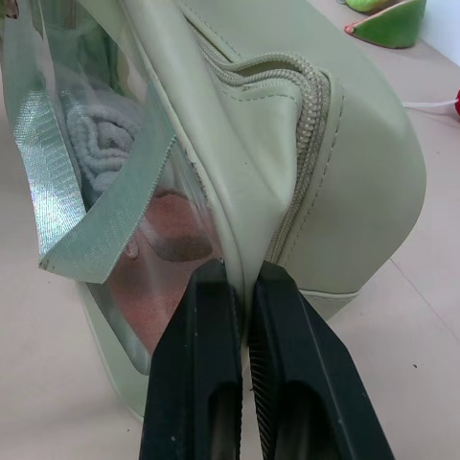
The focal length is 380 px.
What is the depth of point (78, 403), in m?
0.173
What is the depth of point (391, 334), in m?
0.230
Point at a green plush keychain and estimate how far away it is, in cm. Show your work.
Location: (395, 26)
Endpoints: (354, 23), (421, 23)
Apparent size = 421 - 354 = 67 px
Real size: about 10.1 cm
Depth = focal length * real size / apparent size = 380 * 10.1 / 67 = 57.3 cm
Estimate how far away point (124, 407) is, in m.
0.176
